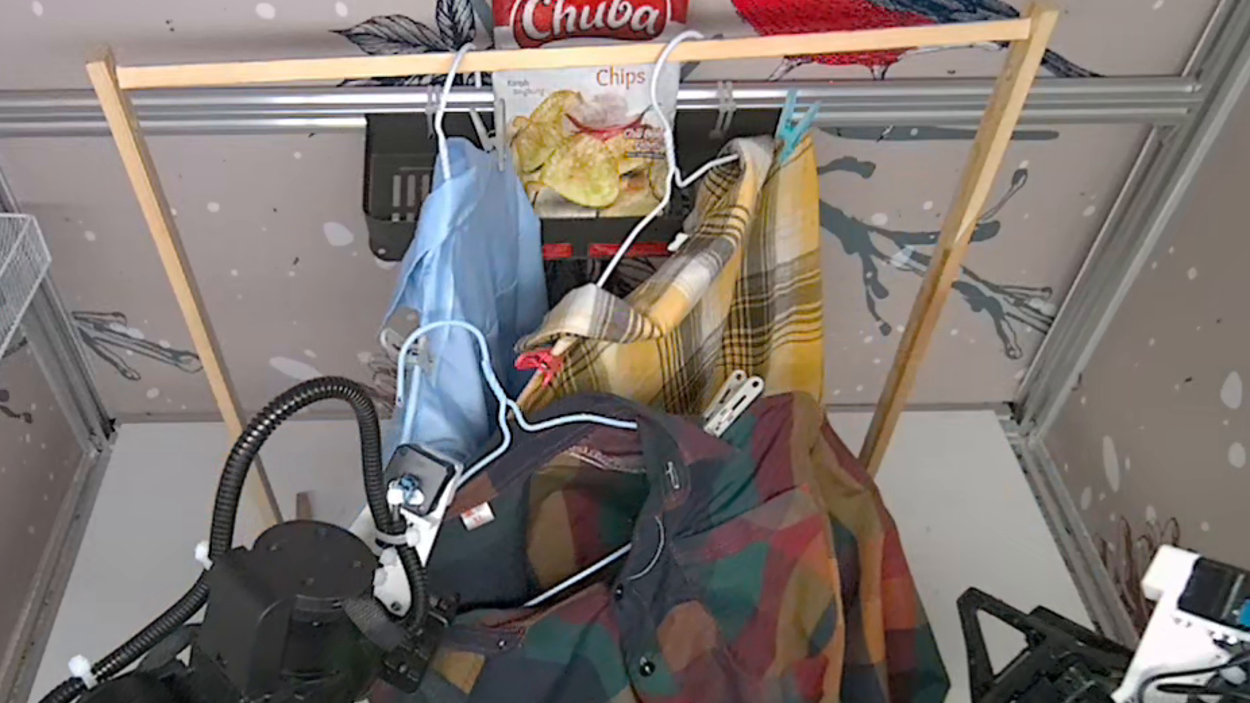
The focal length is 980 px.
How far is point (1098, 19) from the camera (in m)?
0.906
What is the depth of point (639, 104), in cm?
86.5
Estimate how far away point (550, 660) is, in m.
0.686
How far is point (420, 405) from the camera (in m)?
0.645
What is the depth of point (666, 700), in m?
0.741
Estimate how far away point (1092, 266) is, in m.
1.103
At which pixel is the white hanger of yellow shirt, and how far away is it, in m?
(721, 162), 0.732 m
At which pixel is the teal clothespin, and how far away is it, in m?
(794, 127), 0.790 m
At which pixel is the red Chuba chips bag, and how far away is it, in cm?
(585, 142), 87.6 cm
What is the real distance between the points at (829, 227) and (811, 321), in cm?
21.4
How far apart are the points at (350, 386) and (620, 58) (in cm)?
32.2
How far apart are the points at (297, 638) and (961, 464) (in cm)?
102.3
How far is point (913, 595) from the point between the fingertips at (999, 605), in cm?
13.8
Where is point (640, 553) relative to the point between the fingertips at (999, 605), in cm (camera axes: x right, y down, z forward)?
-23.1, -3.3, 1.0
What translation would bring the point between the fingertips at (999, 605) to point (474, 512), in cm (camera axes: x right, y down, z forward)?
-34.0, -6.0, 1.7
